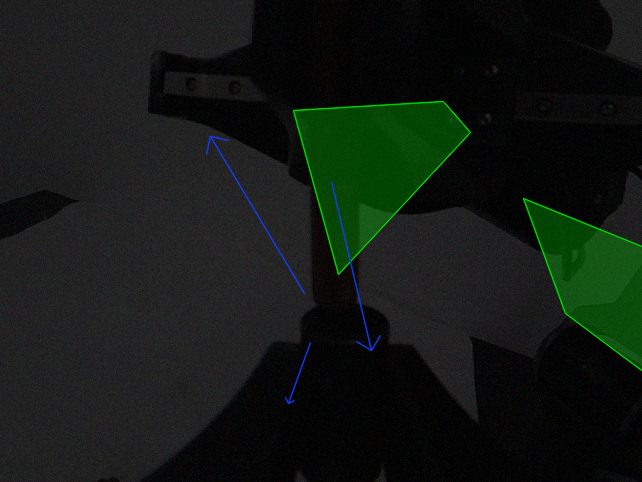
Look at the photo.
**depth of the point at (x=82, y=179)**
82.9 centimetres

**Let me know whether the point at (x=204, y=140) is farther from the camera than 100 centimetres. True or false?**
False

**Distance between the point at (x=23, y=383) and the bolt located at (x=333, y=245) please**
46.1 centimetres

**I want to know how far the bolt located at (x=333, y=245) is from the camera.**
10.1 centimetres

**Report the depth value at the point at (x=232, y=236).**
80.8 centimetres

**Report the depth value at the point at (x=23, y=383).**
47.2 centimetres

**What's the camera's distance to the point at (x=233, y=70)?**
17.4 centimetres

